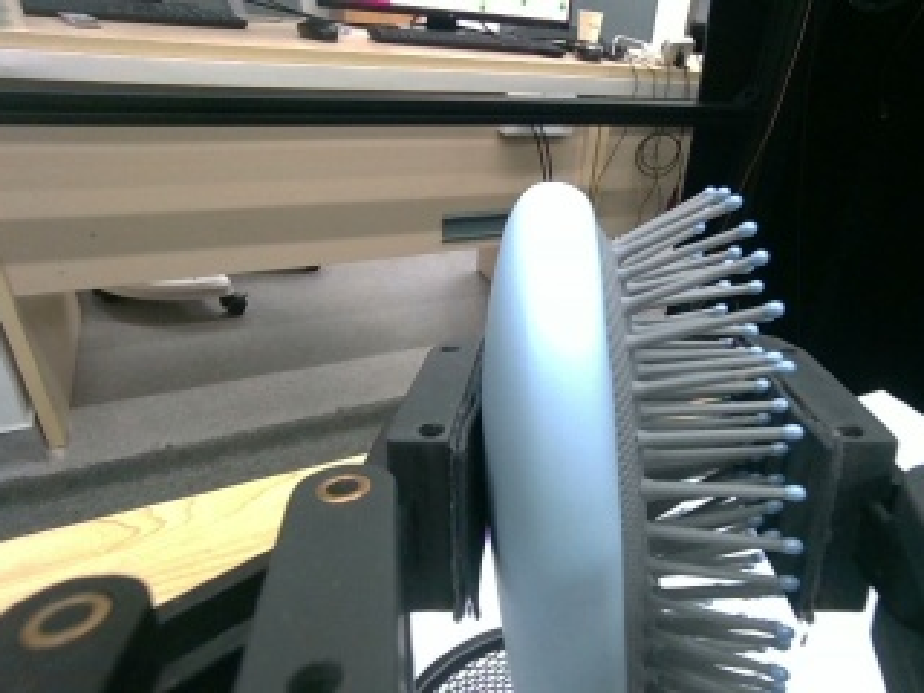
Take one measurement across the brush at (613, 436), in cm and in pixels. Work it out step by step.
Actual size ≈ 4.2 cm
Opposite edges: (486, 439), (801, 433)
Size in pixels = √((801 − 486)² + (439 − 433)²) = 315 px
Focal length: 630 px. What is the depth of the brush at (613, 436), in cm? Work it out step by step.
Distance from the camera = focal length × actual size / size in pixels = 630 × 4.2 / 315 = 8.4 cm
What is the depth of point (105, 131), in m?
1.019
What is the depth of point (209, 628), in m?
0.064
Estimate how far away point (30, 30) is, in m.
0.926
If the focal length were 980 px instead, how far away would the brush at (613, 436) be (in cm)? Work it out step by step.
Distance from the camera = focal length × actual size / size in pixels = 980 × 4.2 / 315 = 13.1 cm
